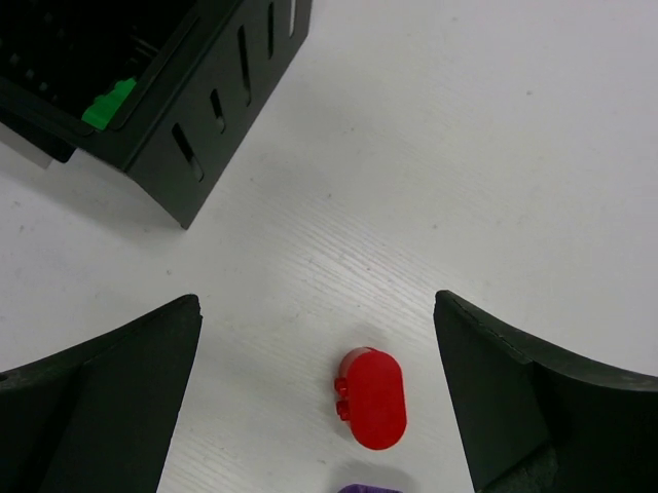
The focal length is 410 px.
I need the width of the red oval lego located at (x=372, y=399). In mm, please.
49 millimeters.
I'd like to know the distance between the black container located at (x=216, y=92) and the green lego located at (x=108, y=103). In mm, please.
77 millimeters.
